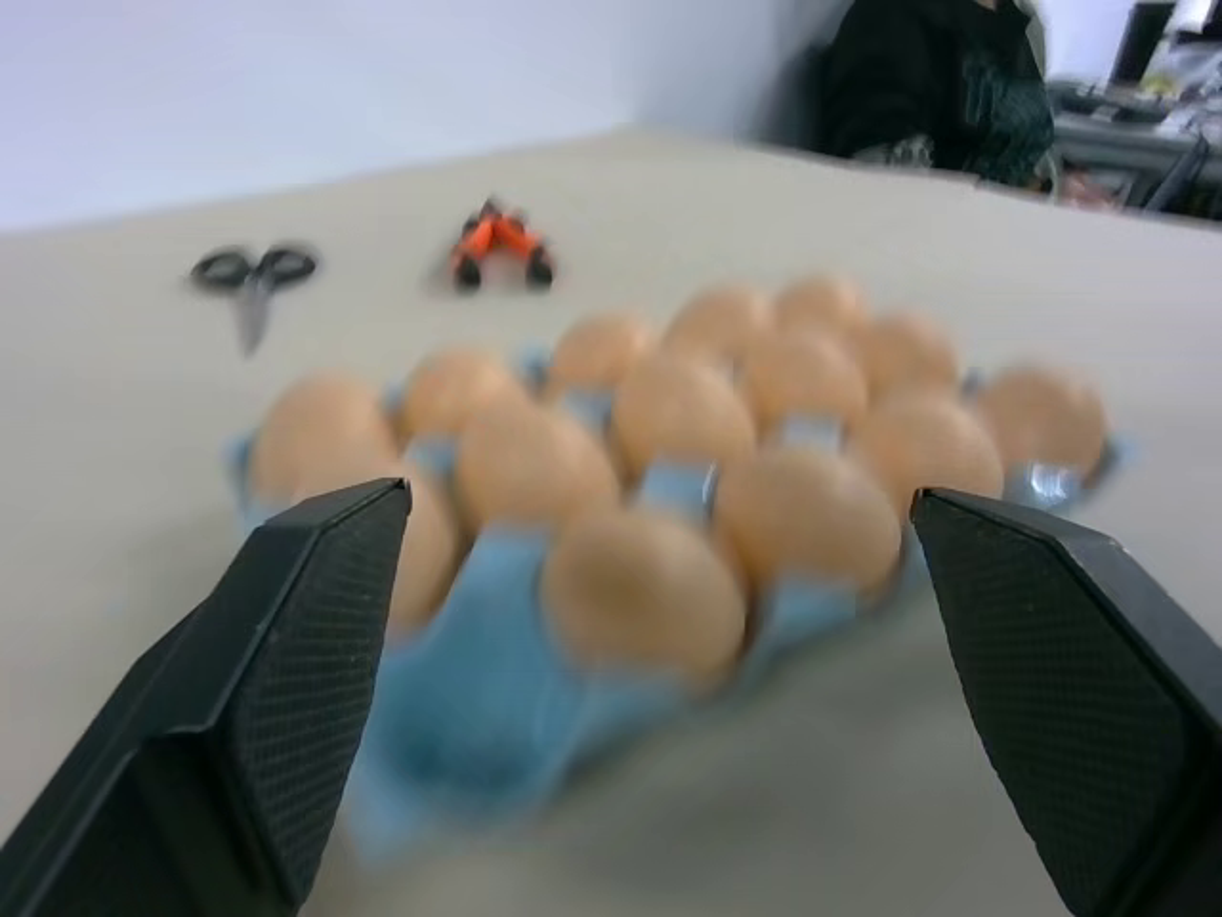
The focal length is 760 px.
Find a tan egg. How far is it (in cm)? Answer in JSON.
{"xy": [638, 591], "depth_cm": 15.0}
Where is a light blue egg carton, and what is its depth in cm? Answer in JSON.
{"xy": [482, 725], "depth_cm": 14.3}
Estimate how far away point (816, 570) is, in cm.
16.5
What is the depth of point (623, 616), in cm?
15.0
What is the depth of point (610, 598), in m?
0.15
